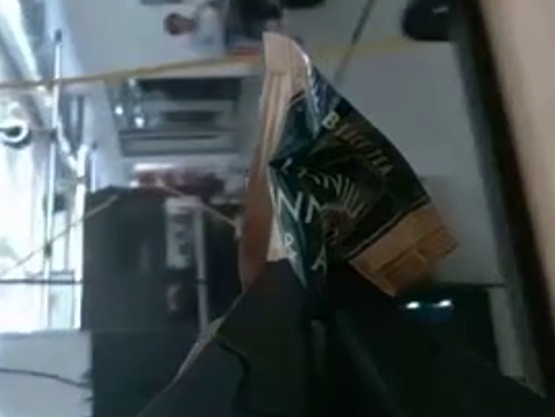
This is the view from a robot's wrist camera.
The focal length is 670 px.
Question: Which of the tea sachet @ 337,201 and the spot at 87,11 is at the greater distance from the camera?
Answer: The spot at 87,11, it's more distant.

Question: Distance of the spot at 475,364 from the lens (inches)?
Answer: It's roughly 2.8 in from the lens.

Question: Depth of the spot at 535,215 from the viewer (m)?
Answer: Its depth is about 0.428 m.

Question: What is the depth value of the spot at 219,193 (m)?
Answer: About 2.873 m.

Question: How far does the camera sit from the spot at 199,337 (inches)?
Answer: Estimated at 109.4 in.

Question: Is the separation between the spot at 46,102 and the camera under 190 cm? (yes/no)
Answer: No

